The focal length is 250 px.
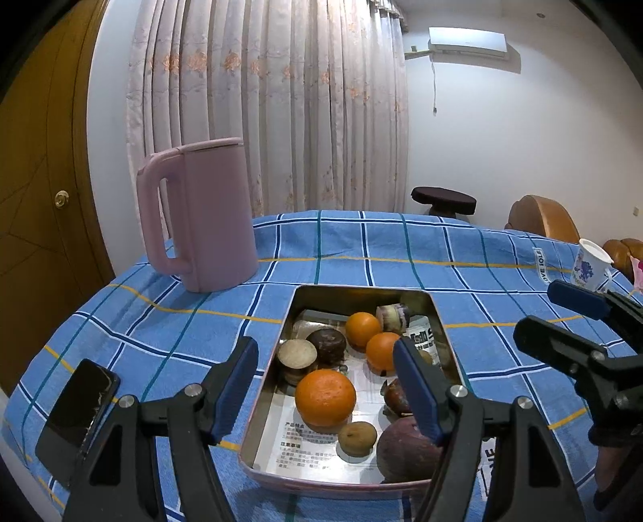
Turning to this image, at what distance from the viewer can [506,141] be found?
1.658 metres

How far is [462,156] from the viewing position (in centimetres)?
203.0

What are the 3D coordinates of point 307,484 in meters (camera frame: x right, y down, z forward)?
(-0.009, 0.110, 0.096)

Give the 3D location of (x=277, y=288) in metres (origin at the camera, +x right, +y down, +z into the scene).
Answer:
(-0.065, 0.016, 0.342)

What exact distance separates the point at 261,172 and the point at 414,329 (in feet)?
3.632

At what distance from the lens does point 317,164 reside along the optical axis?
1328mm

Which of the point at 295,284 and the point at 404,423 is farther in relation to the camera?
the point at 295,284

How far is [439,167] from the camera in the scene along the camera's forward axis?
221.8 centimetres

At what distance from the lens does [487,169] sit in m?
1.937

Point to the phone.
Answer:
[78,418]

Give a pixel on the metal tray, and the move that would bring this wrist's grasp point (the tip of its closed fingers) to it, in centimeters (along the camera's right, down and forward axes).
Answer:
(435, 323), offset (11.1, 1.1, 9.3)

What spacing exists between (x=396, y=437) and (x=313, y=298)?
180mm

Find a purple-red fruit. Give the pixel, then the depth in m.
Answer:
(406, 446), 0.113 m

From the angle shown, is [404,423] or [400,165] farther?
[400,165]

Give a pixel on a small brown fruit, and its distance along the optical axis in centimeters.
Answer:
[357, 438], 14.1 centimeters

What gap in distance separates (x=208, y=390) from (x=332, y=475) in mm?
125

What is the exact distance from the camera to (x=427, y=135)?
83.36 inches

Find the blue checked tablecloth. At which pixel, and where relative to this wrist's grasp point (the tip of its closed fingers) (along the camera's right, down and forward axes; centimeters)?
(362, 249), offset (6.6, -8.1, 28.7)

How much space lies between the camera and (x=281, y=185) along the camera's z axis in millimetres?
1209

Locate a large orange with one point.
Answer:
(326, 398)

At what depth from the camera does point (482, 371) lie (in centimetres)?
20.3

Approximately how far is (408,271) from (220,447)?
348 mm
